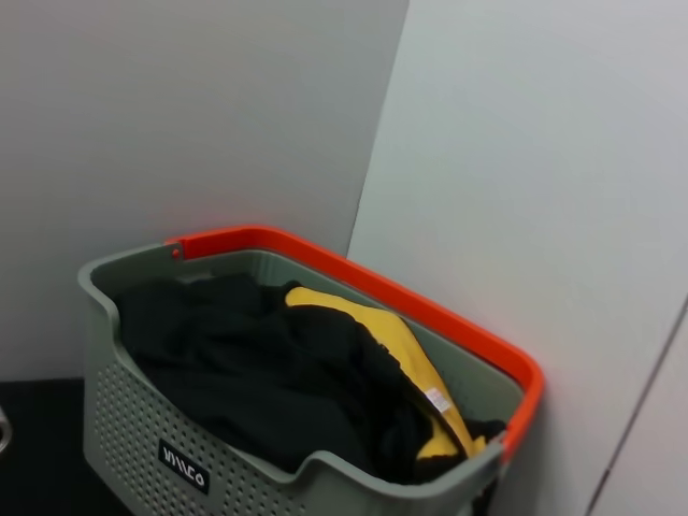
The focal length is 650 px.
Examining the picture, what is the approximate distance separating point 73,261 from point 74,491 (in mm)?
224

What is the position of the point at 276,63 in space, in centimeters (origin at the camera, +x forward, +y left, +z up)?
(64.5, 7.4, 19.4)

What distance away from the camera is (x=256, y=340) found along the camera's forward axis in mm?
487

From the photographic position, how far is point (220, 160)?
675 millimetres

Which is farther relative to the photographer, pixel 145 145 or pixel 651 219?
pixel 145 145

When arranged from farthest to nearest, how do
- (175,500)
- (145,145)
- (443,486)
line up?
(145,145), (175,500), (443,486)

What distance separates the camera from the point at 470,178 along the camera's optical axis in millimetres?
624

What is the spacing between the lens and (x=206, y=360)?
471 millimetres

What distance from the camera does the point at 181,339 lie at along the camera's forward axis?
1.634 ft

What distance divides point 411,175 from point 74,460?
42.8 centimetres

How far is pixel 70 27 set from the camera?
556 millimetres

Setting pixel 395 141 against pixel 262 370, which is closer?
pixel 262 370

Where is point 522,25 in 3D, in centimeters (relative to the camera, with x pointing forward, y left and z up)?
(56.5, -14.8, 20.2)

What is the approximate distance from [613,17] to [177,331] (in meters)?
0.410

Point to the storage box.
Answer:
(141, 430)

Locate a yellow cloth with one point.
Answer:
[403, 343]

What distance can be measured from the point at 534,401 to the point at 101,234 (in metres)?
0.445

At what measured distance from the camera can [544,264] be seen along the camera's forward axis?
56.1cm

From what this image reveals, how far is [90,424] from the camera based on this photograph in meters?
0.574
